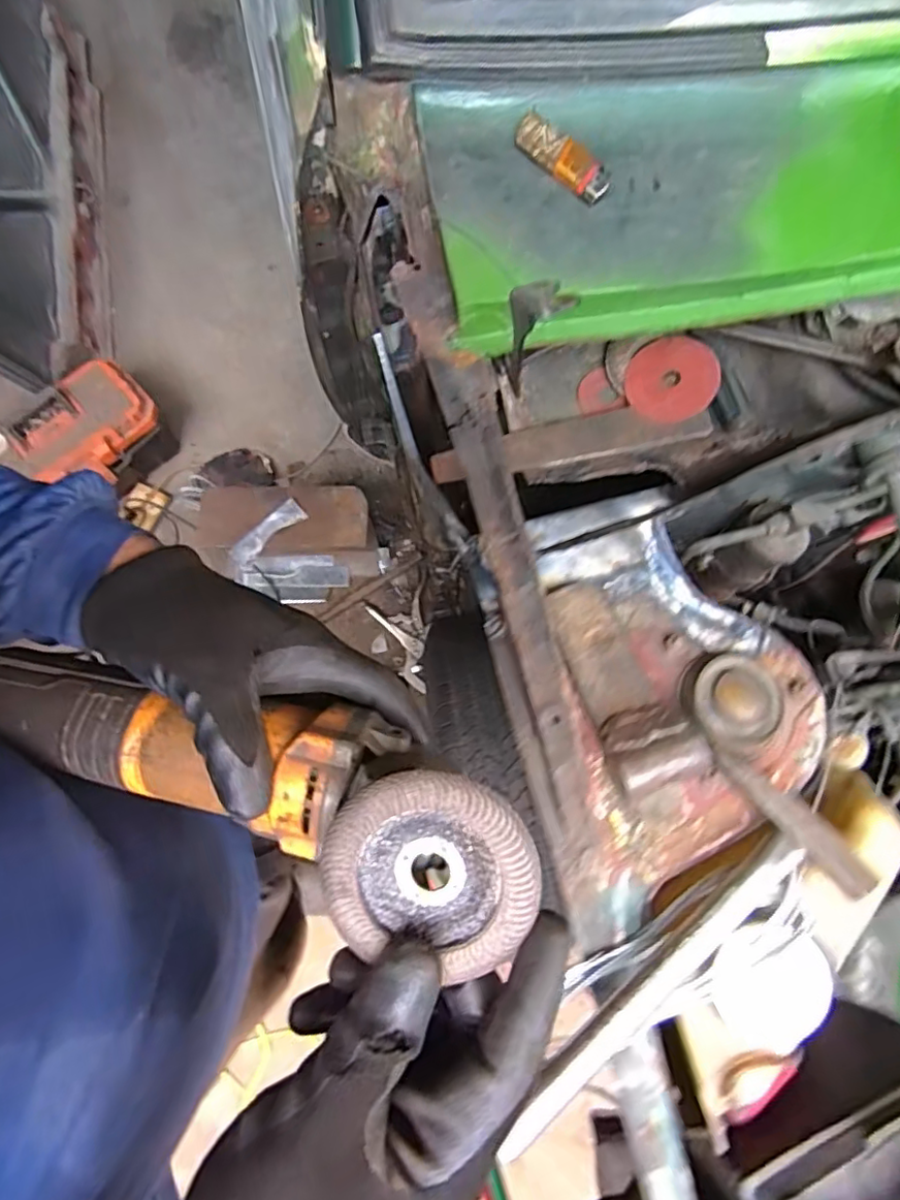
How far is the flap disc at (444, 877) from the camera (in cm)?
24.0
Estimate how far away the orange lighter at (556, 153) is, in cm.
43.7
